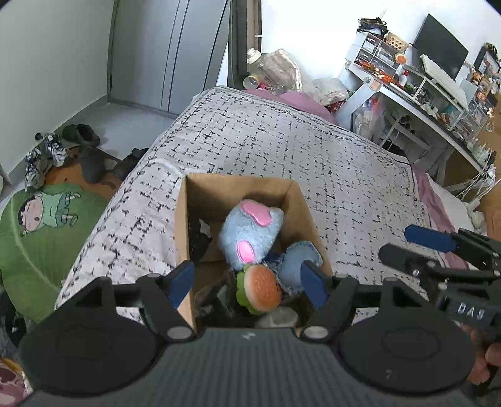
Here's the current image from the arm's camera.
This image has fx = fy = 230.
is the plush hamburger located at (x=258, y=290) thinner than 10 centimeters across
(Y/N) Y
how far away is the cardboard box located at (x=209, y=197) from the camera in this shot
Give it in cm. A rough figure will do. 32 centimeters
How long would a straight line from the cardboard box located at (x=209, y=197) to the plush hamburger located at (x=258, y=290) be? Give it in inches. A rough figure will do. 6 inches
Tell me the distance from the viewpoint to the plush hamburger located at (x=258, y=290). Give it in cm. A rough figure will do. 25 centimeters
